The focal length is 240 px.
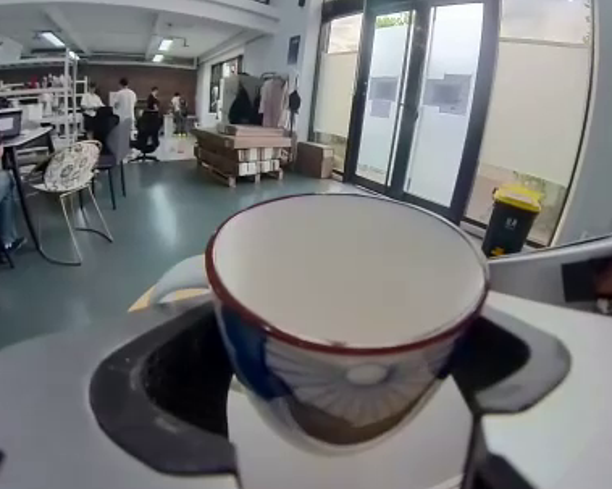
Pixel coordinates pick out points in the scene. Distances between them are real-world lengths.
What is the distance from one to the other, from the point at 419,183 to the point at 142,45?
18.318ft

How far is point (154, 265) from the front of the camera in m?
1.404

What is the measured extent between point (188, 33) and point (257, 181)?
348.9 centimetres

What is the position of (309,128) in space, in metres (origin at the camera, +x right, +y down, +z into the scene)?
(0.024, -1.731, 3.369)

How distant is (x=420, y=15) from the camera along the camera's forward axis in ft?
5.455

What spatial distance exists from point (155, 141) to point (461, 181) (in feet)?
14.924

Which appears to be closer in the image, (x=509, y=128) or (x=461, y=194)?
(x=509, y=128)

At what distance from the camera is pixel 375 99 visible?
2.490m

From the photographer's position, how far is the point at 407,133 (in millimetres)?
2323

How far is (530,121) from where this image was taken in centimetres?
140.5

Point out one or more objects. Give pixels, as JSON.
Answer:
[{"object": "cup", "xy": [349, 315]}]

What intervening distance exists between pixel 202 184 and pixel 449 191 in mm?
2723

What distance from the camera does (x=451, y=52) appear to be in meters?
1.645

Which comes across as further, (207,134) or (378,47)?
(207,134)

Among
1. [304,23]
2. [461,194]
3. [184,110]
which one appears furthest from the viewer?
[184,110]

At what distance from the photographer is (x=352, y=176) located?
10.126 ft

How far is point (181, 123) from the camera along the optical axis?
4.244 metres

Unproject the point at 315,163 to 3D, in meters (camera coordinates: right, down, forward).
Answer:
(0.120, -1.076, 3.144)
